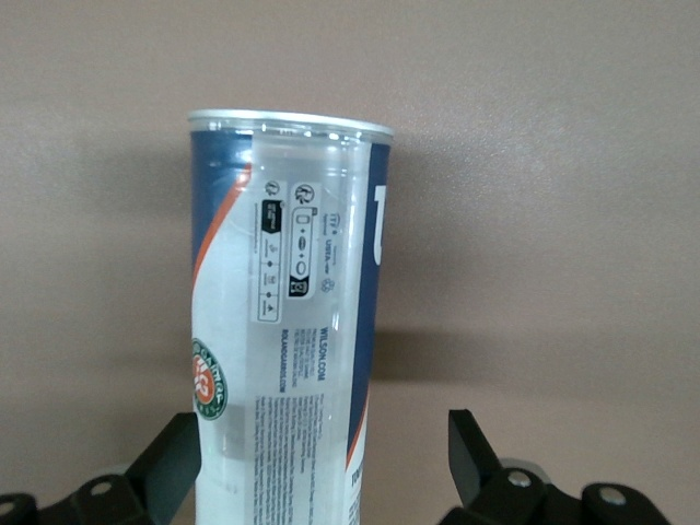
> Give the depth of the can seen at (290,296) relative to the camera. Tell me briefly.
0.134 metres, roughly.
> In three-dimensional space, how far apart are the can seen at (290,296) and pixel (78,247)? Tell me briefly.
Roughly 0.147 metres in a straight line.
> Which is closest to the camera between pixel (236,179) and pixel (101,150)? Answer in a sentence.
Pretty sure it's pixel (236,179).
